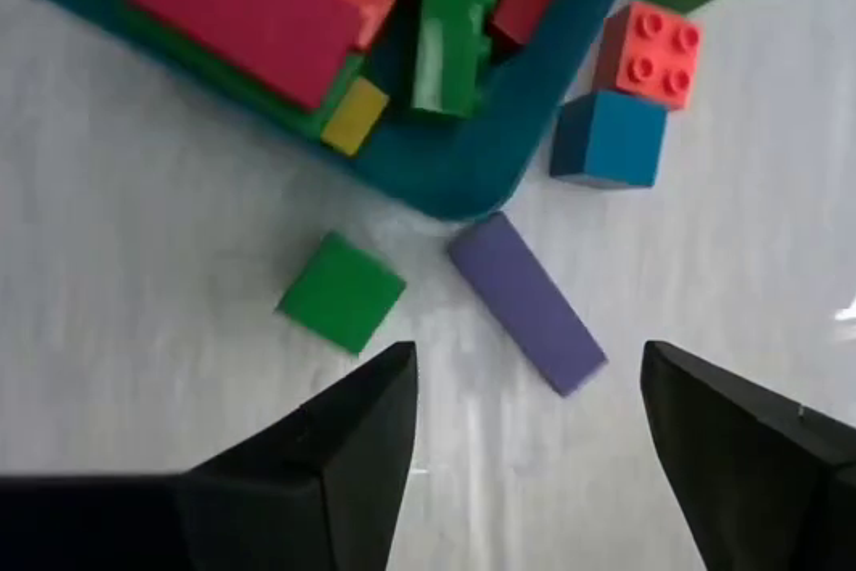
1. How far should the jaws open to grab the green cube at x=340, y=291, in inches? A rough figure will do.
roughly 1 in
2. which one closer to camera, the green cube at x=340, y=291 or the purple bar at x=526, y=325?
the green cube
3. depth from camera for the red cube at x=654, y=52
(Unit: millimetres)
roughly 200 mm
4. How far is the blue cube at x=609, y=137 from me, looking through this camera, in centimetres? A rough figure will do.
roughly 19 cm
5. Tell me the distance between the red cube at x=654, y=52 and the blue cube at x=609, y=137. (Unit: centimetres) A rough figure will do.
roughly 4 cm
